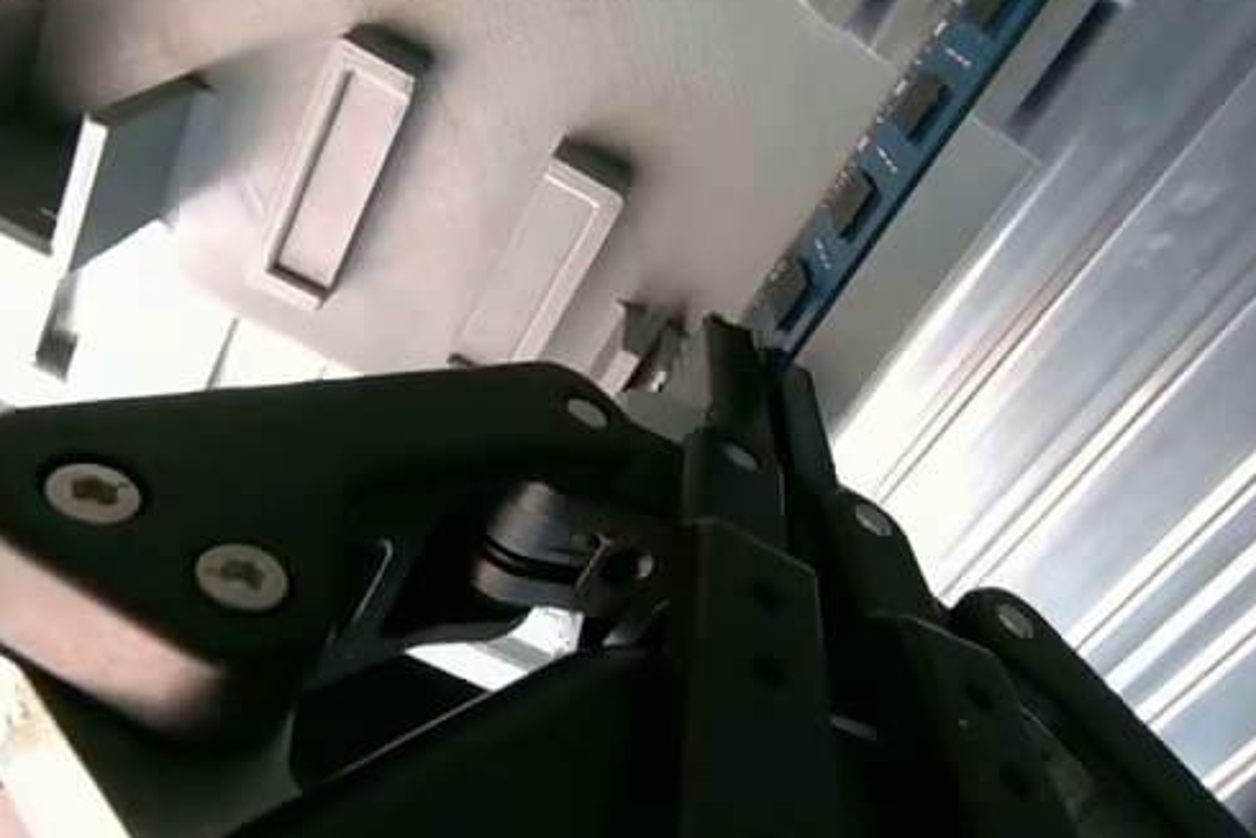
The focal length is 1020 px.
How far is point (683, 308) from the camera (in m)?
0.236
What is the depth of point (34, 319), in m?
0.249
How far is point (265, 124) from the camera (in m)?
0.217
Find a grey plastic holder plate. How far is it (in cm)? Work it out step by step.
Pixel: (367, 88)
Opposite edges: (281, 295), (388, 34)
Size in pixels = √((388 - 281)² + (295 - 34)²) = 282 px
Real size ≈ 6.1 cm
Depth = focal length × real size / size in pixels = 1020 × 6.1 / 282 = 22.1 cm
